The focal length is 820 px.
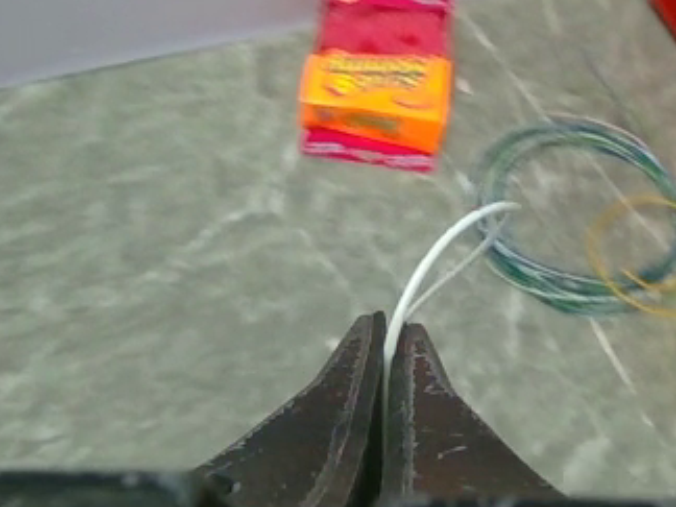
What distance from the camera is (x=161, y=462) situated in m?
0.503

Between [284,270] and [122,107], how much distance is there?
0.183 meters

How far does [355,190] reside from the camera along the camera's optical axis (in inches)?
23.90

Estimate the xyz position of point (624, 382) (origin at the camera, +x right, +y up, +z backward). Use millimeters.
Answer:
(197, -89, -546)

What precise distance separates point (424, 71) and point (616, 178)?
174 mm

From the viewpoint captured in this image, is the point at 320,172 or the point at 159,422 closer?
the point at 159,422

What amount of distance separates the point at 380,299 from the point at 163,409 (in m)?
0.158

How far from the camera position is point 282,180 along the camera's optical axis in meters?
0.607

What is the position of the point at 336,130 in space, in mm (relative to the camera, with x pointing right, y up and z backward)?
(0, 93, -620)

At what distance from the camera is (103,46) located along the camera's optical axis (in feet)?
2.082

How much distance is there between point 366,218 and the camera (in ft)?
1.956

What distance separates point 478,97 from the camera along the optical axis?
0.661 meters

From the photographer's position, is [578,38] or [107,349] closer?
[107,349]

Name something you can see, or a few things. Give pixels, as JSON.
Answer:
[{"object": "thin white strand", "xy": [430, 255]}]

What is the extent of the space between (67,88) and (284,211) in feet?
0.633

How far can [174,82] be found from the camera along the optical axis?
644 millimetres

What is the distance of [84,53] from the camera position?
634mm

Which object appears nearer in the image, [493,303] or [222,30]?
[493,303]
